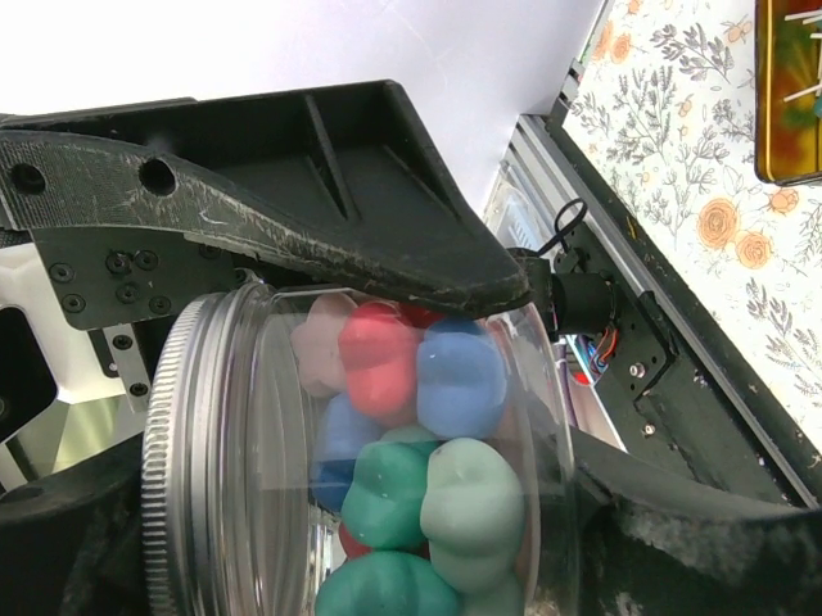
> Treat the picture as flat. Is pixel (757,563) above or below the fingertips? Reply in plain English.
Pixel (757,563) appears below the fingertips in the picture.
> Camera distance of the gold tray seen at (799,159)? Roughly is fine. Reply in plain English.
By my estimate, the gold tray is 34 cm from the camera.
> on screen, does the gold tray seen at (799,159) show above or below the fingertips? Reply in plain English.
In the image, the gold tray seen at (799,159) is above the fingertips.
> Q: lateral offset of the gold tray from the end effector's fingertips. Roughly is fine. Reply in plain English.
The off-center distance of the gold tray from the gripper centerline is 27 cm right.
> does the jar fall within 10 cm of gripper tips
yes
